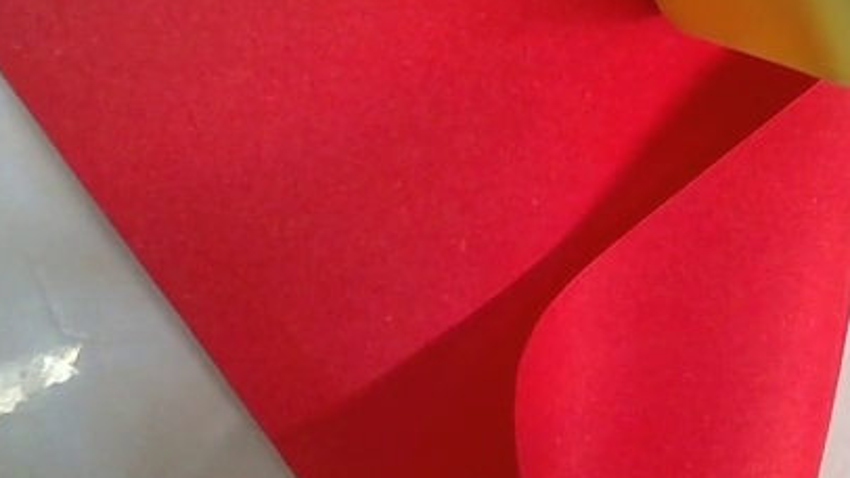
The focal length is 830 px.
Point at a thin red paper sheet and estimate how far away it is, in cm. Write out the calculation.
Position in the image: (361, 74)
Edges: (202, 341), (651, 9)
Span in pixels = √((651 − 202)² + (341 − 9)²) = 558 px
True span ≈ 6.4 cm
Depth = focal length × true span ÷ span in pixels = 830 × 6.4 ÷ 558 = 9.5 cm
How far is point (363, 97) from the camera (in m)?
0.088
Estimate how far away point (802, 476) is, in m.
0.114
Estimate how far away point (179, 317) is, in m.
0.085
